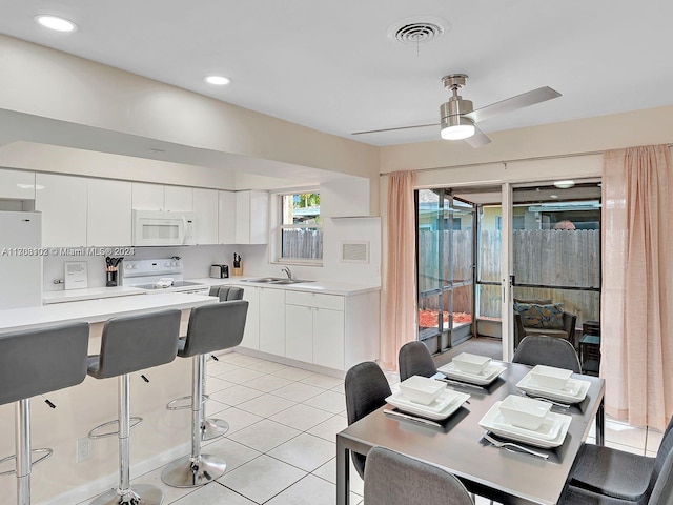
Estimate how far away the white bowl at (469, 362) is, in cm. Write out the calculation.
Edge pixels: (452, 359), (487, 366)
Real size ≈ 20.0 cm
Apparent size = √((487 - 452)² + (366 - 359)²) = 36 px
Focal length ≈ 430 px
Depth = focal length · real size / apparent size = 430 · 20.0 / 36 = 238.9 cm
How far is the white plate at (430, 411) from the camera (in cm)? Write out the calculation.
Edge pixels: (385, 401), (469, 397)
Real size ≈ 36.8 cm
Apparent size = √((469 - 385)² + (401 - 397)²) = 84 px
Depth = focal length · real size / apparent size = 430 · 36.8 / 84 = 188.4 cm
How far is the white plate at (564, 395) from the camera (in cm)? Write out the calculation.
Edge pixels: (520, 379), (587, 394)
Real size ≈ 32.8 cm
Apparent size = √((587 - 520)² + (394 - 379)²) = 69 px
Depth = focal length · real size / apparent size = 430 · 32.8 / 69 = 204.4 cm
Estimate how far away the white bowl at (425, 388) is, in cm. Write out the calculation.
Edge pixels: (400, 383), (442, 391)
Real size ≈ 19.4 cm
Apparent size = √((442 - 400)² + (391 - 383)²) = 43 px
Depth = focal length · real size / apparent size = 430 · 19.4 / 43 = 194.0 cm
